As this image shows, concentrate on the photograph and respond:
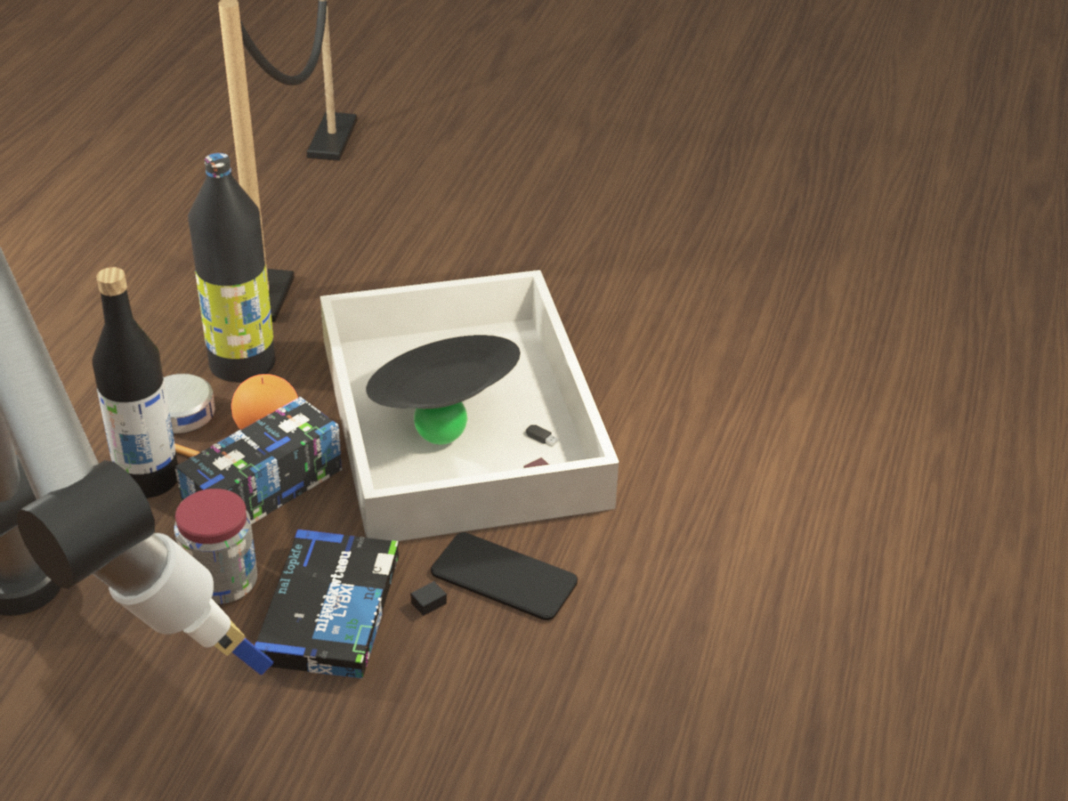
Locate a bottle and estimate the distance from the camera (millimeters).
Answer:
(230,276), 1972 millimeters

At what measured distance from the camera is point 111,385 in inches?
70.74

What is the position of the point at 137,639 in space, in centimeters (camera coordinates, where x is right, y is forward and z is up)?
(-43.4, 173.4, -26.2)

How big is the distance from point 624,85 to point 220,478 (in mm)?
1208

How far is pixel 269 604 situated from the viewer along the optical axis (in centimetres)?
177.8

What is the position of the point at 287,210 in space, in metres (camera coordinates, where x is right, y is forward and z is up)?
(-0.374, 2.399, 0.288)

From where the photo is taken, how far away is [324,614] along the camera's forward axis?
1731mm

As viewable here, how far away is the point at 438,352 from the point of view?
6.700 ft

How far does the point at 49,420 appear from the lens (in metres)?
1.249

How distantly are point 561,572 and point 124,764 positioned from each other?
0.521 metres

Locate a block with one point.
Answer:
(428,598)

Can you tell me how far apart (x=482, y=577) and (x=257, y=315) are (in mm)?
483

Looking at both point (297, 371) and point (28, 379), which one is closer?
point (28, 379)

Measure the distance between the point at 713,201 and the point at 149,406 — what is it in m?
0.996

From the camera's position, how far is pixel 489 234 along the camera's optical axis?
2.359m

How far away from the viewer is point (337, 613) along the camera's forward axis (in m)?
1.733

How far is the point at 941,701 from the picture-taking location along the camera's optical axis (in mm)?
1689

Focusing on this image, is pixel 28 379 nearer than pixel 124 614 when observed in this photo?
Yes
